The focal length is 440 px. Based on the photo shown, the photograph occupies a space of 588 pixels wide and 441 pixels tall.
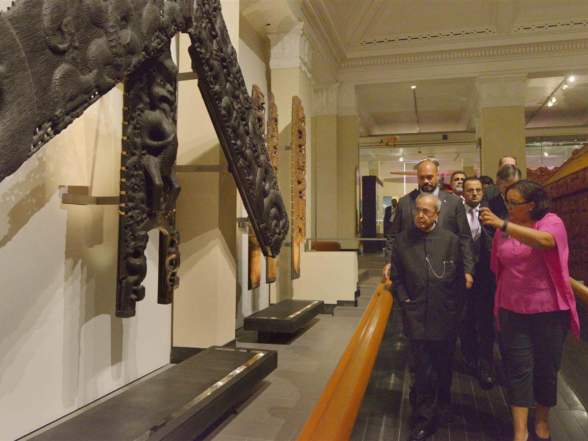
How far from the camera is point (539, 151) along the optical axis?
48.5 ft

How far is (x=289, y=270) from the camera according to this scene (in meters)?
6.31

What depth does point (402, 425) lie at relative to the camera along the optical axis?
152 centimetres

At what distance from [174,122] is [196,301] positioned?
1816 millimetres

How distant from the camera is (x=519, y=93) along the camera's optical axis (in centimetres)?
913

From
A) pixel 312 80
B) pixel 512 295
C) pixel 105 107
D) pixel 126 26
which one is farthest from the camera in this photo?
pixel 312 80

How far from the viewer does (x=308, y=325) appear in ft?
18.2

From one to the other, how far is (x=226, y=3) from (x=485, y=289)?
10.7ft

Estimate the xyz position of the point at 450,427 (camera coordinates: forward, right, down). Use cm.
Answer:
(226, 81, 108)

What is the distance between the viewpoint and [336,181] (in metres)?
9.78

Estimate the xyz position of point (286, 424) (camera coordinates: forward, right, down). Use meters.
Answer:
(2.60, -0.05, 1.22)

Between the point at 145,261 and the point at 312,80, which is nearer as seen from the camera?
the point at 145,261

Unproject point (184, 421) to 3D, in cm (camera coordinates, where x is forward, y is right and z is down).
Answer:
(206, -52, 95)

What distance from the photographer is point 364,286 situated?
22.8ft

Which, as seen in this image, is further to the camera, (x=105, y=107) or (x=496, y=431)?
(x=105, y=107)

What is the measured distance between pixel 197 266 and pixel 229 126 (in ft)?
4.72

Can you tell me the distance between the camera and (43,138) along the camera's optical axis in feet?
5.14

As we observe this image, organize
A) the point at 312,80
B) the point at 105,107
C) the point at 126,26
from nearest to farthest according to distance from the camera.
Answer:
the point at 126,26
the point at 105,107
the point at 312,80

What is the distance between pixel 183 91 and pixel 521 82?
8040mm

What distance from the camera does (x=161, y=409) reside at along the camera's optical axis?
222 cm

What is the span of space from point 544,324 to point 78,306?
261 cm

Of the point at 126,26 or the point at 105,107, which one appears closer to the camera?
the point at 126,26

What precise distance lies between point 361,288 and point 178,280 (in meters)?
4.53
